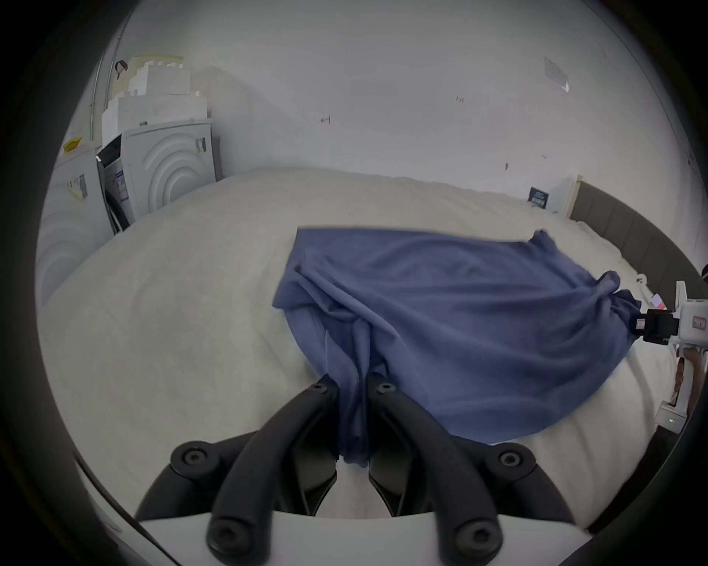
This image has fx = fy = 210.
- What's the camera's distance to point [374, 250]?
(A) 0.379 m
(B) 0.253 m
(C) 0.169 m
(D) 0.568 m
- (B)
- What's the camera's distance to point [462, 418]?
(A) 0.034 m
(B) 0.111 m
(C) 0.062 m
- (B)
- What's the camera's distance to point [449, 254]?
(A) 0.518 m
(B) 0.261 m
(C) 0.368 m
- (B)
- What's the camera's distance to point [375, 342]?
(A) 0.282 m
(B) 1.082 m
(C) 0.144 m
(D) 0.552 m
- (C)
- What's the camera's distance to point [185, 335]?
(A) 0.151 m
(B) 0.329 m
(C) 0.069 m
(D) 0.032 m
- (A)
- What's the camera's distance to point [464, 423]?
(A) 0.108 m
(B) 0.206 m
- (A)
